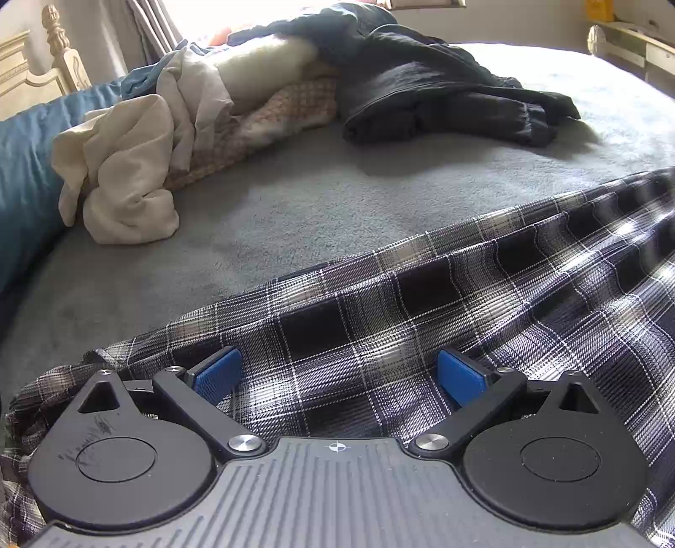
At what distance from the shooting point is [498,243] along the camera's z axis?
160 millimetres

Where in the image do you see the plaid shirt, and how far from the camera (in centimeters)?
[463,304], 14.6 centimeters

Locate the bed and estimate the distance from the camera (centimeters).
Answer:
[295,202], 25.0 centimeters

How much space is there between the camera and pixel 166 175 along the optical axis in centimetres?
30.5

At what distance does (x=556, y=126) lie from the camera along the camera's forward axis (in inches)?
9.95

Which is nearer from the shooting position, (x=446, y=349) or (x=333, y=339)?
(x=446, y=349)

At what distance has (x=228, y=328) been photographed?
16.2cm

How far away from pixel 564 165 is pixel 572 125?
4.43 inches

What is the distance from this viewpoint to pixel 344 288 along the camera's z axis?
0.164 metres

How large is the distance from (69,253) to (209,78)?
0.305 m

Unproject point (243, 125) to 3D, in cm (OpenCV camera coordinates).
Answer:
(-10.6, -16.9, 31.3)

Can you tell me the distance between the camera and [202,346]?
155mm

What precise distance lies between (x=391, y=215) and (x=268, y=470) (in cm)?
18.6

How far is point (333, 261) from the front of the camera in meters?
0.184

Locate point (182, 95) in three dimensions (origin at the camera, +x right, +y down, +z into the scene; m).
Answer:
(-0.200, -0.233, 0.320)

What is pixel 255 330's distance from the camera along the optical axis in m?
0.157

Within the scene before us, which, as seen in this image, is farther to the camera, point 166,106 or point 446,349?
point 166,106

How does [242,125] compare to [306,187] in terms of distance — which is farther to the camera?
[242,125]

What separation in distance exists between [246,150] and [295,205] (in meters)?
0.129
